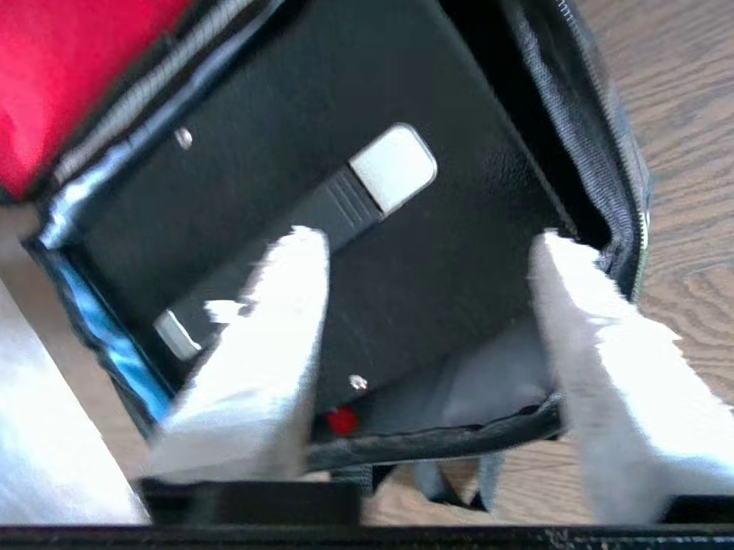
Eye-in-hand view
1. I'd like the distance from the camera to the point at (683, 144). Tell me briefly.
The point at (683, 144) sits about 28.9 centimeters away.
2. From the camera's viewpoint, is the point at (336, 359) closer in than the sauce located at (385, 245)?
I can't find the sauce in this picture.
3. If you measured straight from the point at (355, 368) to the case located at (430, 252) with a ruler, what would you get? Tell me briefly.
Estimated: 7.8 centimeters.
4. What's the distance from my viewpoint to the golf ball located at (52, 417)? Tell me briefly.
No golf ball in view, so I can't say.
